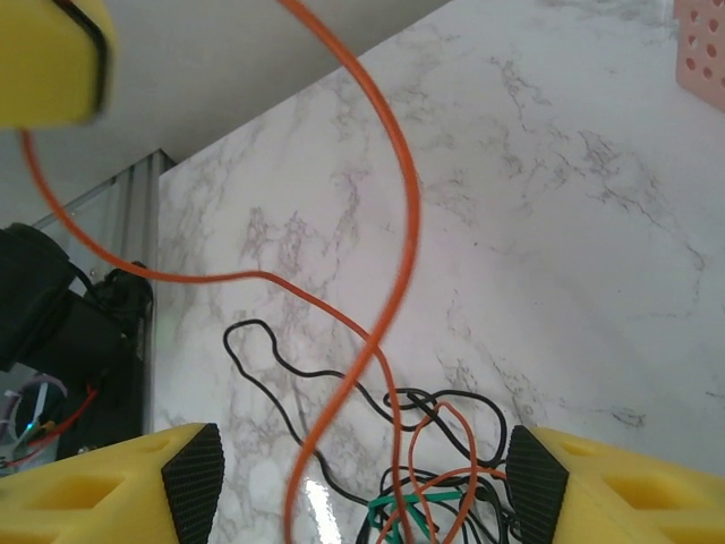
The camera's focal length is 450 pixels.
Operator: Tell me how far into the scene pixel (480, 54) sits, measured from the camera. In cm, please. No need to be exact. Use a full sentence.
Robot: In camera coordinates, pixel (480, 54) has a depth of 42 cm.
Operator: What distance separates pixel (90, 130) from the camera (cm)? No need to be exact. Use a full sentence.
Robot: The distance from the camera to pixel (90, 130) is 54 cm.
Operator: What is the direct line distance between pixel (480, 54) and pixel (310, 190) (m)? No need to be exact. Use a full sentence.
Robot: Between pixel (480, 54) and pixel (310, 190), the distance is 0.21 m.
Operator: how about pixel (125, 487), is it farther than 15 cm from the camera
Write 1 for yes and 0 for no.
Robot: 0
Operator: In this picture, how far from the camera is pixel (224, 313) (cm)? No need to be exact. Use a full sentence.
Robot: The camera sees pixel (224, 313) at a depth of 36 cm.
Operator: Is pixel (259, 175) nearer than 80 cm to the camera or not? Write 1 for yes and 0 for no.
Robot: 1
